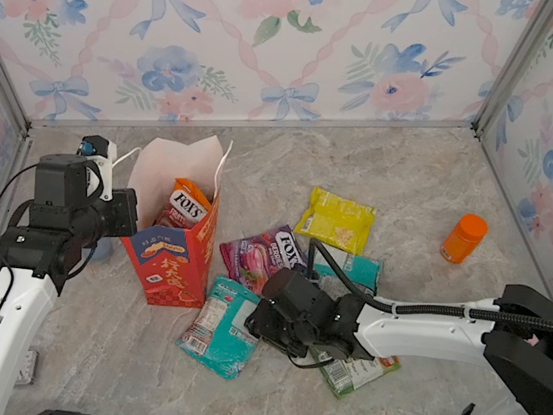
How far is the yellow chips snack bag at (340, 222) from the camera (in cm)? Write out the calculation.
Edge pixels: (308, 211), (371, 234)
True span ≈ 13.9 cm
Span in pixels = √((371 - 308)² + (234 - 211)²) = 67 px
Focal length ≈ 480 px
Distance from the camera = focal length × true span / span in pixels = 480 × 13.9 / 67 = 99.6 cm
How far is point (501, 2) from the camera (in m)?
1.014
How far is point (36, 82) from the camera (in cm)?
117.0
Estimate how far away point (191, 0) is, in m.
1.009
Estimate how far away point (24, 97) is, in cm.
120.7
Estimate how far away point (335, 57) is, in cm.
111.9
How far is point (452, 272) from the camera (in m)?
0.973
